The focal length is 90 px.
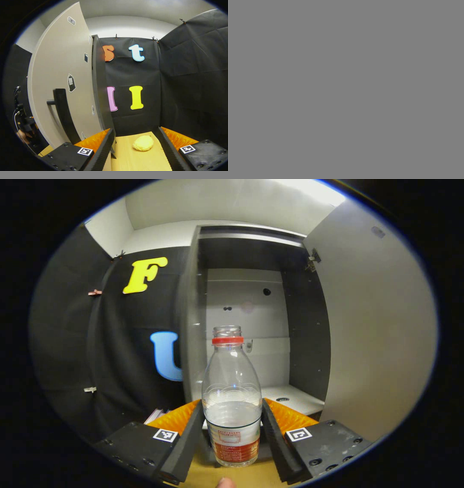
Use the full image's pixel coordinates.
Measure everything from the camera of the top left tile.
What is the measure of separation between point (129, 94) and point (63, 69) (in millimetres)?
769

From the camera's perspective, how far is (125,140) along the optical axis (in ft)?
2.053

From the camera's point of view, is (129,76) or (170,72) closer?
(170,72)

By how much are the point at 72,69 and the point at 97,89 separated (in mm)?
188

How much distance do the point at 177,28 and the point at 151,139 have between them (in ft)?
3.700

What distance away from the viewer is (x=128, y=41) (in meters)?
0.925

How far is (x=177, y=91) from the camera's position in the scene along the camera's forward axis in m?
0.625

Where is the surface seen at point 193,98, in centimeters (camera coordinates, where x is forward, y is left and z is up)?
(43.6, -56.4, -9.8)

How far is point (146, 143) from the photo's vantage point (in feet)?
1.451

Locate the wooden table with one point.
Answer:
[136, 165]

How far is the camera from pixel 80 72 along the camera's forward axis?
266mm

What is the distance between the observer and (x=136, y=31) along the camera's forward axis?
970 millimetres

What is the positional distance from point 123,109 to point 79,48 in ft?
2.501

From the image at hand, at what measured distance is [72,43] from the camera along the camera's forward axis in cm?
20.3

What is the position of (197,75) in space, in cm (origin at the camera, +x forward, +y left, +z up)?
(40.1, -56.4, 8.8)

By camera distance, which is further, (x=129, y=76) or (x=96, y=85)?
(x=129, y=76)

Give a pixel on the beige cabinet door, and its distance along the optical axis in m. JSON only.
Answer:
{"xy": [61, 82], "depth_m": 0.159}

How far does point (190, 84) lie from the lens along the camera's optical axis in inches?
18.55

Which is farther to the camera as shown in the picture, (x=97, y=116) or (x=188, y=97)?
(x=188, y=97)
